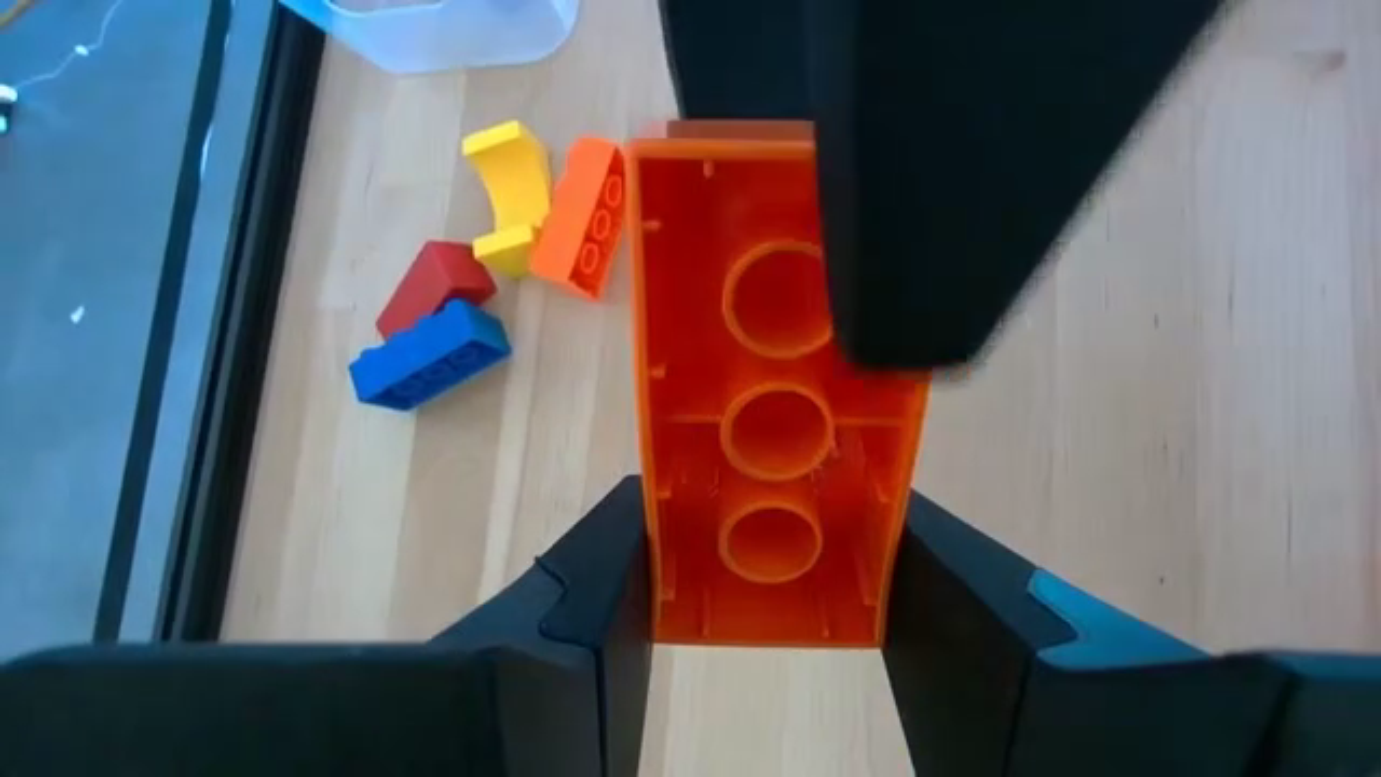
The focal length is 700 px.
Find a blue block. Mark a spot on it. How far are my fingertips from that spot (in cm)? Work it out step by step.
Where the fingertips would meet: at (761, 517), depth ≈ 11.0 cm
Blue block: at (454, 344), depth ≈ 31.2 cm
Ahead = object depth − fingertip depth = 31.2 − 11.0 = 20.2 cm
Right of the fingertips ≈ -11.9 cm
Down from the fingertips ≈ -4.2 cm
Distance = √(ahead² + right² + down²) = √(20.2² + (-11.9)² + (-4.2)²) = 23.8 cm
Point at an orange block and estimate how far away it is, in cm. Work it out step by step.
Pixel: (572, 255)
Edges: (563, 285), (612, 142)
Size in pixels = √((612 − 563)² + (285 − 142)²) = 151 px
Real size ≈ 7.0 cm
Depth = focal length × real size ÷ size in pixels = 700 × 7.0 ÷ 151 = 32.5 cm
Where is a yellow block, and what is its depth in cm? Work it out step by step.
Pixel: (506, 152)
Edges: (494, 127), (534, 225)
Size in pixels = √((534 − 494)² + (225 − 127)²) = 106 px
Real size ≈ 5.0 cm
Depth = focal length × real size ÷ size in pixels = 700 × 5.0 ÷ 106 = 33.0 cm
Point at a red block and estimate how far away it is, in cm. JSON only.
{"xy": [447, 277], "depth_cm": 33.3}
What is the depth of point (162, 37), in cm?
173.9
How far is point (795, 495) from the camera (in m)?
0.085
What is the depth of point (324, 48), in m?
0.415
